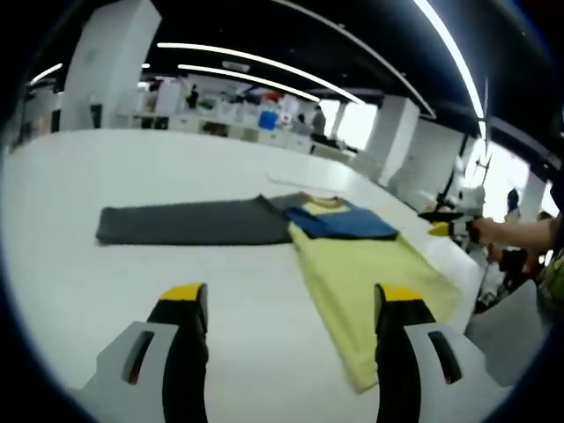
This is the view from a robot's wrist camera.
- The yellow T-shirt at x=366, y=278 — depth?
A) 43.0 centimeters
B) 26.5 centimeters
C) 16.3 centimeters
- B
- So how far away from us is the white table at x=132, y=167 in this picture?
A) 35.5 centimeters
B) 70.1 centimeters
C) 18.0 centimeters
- A
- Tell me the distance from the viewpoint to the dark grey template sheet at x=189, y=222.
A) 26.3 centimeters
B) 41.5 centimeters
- A
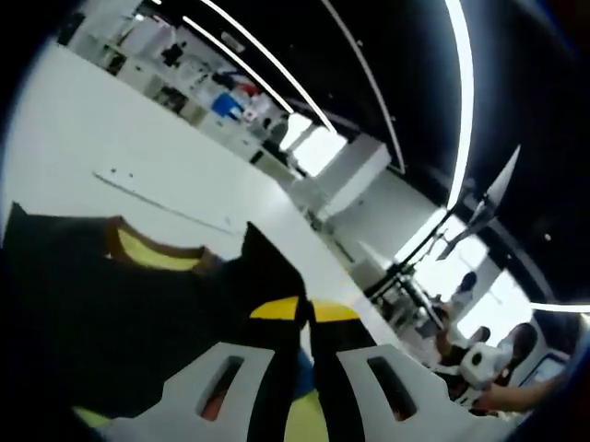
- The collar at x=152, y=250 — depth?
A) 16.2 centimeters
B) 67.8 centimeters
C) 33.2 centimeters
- A
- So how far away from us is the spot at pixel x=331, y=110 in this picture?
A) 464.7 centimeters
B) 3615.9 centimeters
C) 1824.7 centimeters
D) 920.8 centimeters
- A
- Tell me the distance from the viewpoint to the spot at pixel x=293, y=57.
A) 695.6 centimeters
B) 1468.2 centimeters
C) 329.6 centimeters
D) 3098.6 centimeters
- C
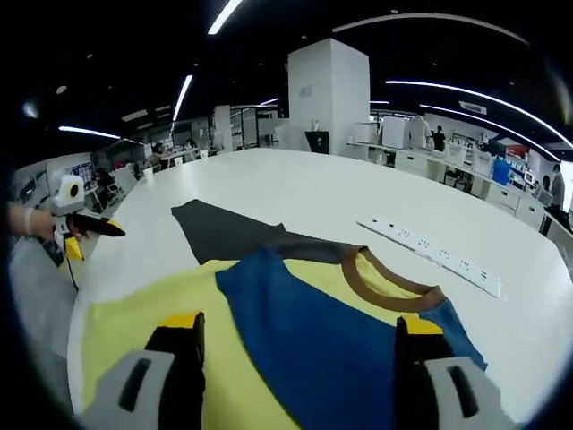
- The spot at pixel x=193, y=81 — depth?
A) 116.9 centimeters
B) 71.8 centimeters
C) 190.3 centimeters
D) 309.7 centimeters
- D
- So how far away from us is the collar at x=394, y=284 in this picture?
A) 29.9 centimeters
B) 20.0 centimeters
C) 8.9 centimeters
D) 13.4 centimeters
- B
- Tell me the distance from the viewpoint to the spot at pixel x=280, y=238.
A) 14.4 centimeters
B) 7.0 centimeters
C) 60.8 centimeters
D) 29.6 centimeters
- D
